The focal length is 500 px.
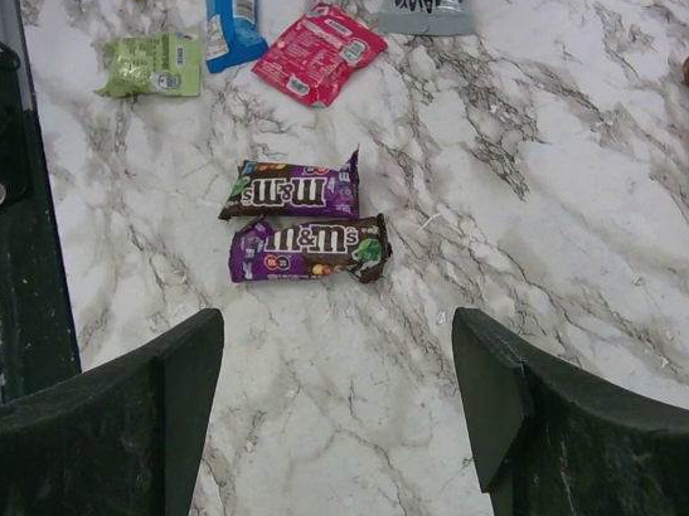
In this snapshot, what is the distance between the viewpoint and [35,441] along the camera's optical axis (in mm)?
62

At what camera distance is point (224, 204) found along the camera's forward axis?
43.4cm

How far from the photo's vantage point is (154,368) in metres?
0.099

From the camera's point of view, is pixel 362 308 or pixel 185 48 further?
pixel 185 48

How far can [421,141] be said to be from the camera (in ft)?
1.393

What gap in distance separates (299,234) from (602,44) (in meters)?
0.322

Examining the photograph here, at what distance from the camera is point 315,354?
0.371 m

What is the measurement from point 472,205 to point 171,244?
0.835 ft

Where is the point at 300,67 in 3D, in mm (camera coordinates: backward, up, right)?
(-464, 179, -41)

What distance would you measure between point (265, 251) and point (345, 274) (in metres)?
0.065

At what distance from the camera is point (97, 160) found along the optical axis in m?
0.477

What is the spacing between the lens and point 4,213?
0.470 metres

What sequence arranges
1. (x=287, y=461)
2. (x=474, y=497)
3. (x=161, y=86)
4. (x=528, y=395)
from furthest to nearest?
(x=161, y=86)
(x=287, y=461)
(x=474, y=497)
(x=528, y=395)

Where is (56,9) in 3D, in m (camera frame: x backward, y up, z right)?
(-0.573, 0.286, -0.331)

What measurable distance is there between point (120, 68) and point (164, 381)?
46.9 centimetres

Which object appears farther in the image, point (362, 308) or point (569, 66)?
point (569, 66)

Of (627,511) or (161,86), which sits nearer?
(627,511)

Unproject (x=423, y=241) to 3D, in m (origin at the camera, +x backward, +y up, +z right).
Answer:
(-0.390, 0.013, 0.063)

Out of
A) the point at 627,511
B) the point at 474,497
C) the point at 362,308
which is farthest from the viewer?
the point at 362,308

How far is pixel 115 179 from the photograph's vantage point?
1.526 feet

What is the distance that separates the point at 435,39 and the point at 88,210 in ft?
1.175

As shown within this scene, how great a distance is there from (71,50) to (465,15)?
1.375 ft

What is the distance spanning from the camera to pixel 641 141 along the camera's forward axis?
1.281ft
